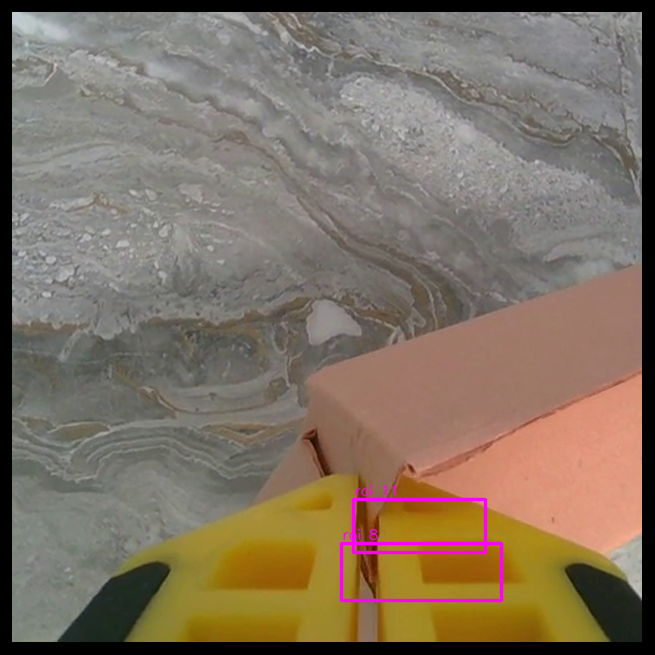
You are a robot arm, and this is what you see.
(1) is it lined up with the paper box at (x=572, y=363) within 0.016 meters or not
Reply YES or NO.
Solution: NO
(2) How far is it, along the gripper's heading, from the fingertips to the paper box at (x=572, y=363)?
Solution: About 0.020 meters
